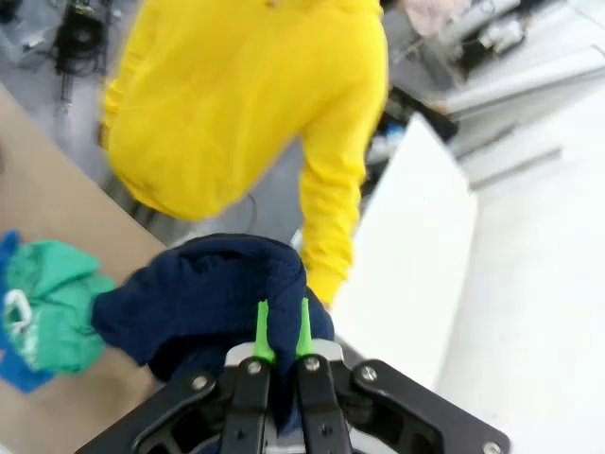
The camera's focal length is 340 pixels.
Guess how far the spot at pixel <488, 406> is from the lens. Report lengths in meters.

It's roughly 1.292 m from the lens.

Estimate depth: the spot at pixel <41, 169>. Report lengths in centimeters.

60.8 cm from the camera.

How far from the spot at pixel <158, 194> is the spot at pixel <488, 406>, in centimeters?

Just about 157.8 cm.

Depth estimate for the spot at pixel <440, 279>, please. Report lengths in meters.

Maybe 1.297 m.

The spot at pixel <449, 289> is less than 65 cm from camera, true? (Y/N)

N.

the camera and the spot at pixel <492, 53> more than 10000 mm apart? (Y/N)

N.

